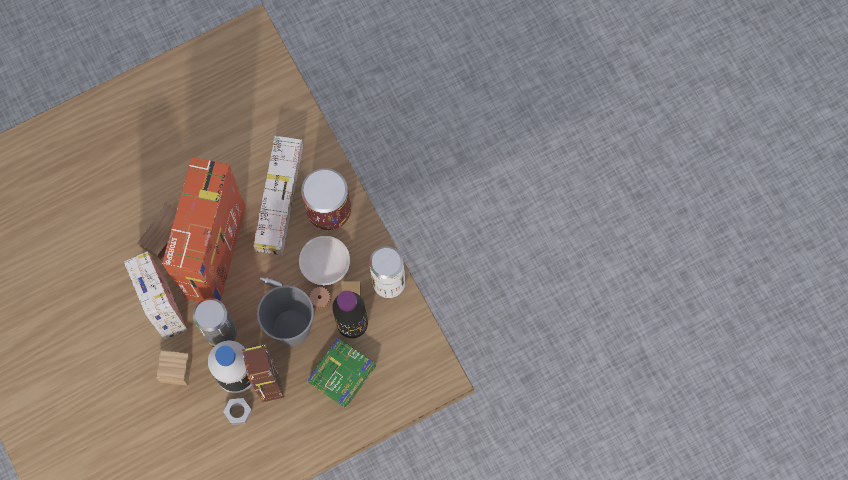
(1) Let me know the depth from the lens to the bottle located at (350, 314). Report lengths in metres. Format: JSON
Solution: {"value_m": 2.59}
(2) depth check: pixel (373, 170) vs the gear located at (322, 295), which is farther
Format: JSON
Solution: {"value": "pixel (373, 170)"}
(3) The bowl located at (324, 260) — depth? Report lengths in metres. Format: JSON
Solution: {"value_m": 2.75}
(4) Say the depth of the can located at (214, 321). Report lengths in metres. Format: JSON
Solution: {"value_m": 2.59}
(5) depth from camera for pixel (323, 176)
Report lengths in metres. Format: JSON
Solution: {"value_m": 2.68}
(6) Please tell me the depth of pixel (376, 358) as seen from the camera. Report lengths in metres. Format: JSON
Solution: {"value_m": 2.71}
